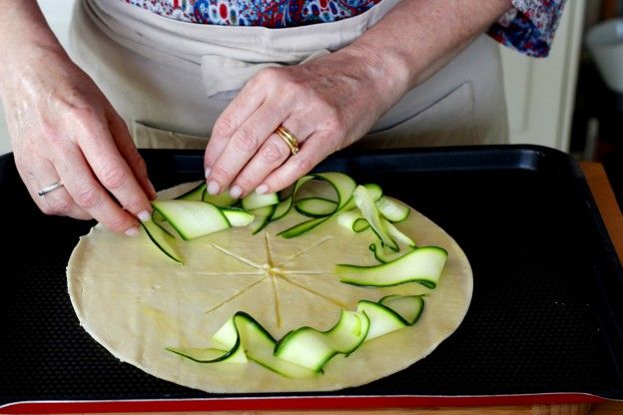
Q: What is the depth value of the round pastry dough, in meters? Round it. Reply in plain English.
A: The depth of the round pastry dough is 0.98 m.
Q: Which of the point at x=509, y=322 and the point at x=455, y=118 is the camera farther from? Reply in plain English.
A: Looking at the point at x=509, y=322 and the point at x=455, y=118, the one further back is the point at x=455, y=118.
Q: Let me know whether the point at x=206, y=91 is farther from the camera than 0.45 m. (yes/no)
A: Yes.
